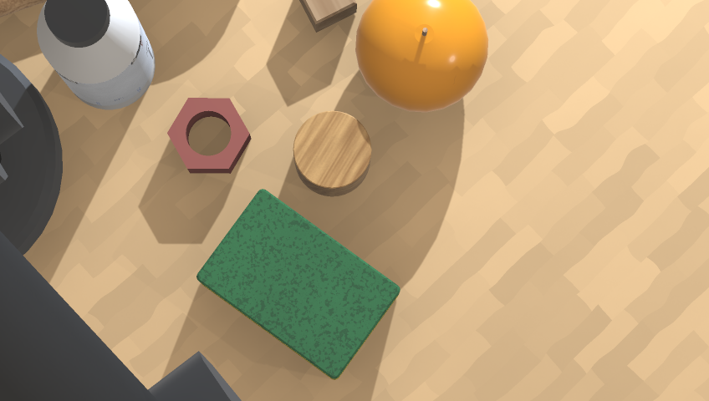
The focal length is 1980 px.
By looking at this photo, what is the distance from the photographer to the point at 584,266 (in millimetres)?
1079

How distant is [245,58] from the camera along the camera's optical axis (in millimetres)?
1091

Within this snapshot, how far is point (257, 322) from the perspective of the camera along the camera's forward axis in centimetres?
104.0

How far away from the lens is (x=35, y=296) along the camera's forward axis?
0.579 m

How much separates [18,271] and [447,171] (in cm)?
52.9

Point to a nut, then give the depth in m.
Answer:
(201, 111), 1.066 m

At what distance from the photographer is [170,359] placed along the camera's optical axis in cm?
107.2

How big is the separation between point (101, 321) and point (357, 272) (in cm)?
14.5

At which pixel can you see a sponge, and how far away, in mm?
(298, 284), 1042 mm

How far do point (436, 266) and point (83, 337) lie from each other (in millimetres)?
499

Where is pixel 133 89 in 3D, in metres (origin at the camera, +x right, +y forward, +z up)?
(-0.118, 1.057, 0.059)

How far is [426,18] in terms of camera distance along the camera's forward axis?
1.028 metres

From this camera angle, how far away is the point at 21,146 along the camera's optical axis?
1.049 meters

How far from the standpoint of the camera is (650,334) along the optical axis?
3.529 ft

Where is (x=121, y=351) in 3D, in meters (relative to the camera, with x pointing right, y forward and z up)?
(-0.126, 1.072, -0.082)
